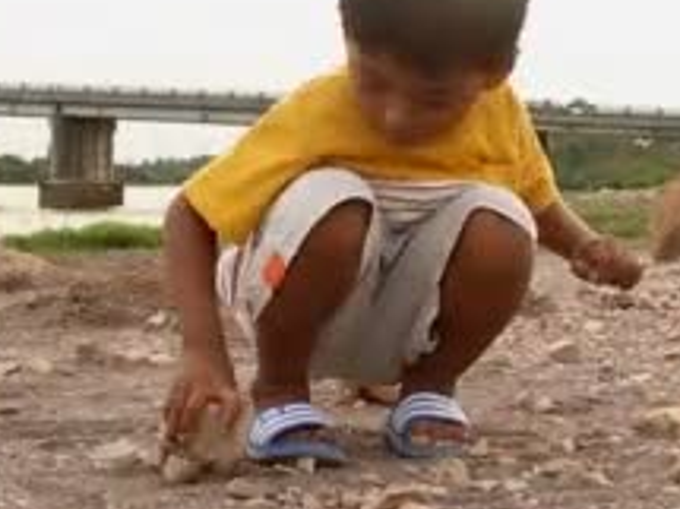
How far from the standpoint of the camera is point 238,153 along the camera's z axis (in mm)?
3531

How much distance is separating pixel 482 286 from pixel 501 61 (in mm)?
585

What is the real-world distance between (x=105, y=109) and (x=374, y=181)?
39.4 m

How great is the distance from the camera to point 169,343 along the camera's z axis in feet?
22.1

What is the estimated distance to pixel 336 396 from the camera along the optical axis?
4854 mm

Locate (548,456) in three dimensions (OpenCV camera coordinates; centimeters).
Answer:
(47, 46, 367)

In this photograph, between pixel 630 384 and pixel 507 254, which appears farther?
pixel 630 384

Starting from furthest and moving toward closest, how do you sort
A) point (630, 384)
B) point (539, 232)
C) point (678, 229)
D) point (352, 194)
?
point (678, 229), point (630, 384), point (539, 232), point (352, 194)

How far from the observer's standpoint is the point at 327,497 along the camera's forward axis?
3216 millimetres

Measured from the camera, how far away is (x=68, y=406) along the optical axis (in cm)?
466

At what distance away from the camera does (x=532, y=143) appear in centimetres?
399

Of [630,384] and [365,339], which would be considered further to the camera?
[630,384]

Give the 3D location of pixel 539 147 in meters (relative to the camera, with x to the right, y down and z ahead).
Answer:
(0.50, -0.27, 4.06)

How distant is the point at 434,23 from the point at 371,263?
673 mm

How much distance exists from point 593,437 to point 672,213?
756cm

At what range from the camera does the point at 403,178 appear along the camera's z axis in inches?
140

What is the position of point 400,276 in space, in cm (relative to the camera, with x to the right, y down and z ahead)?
(14, 5, 363)

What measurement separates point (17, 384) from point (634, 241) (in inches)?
403

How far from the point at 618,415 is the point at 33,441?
1.53 meters

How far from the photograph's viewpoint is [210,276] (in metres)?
3.53

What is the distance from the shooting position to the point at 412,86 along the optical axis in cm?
328

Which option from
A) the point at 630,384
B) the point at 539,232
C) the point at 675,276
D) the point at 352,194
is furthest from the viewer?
the point at 675,276

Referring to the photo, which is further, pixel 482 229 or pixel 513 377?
pixel 513 377
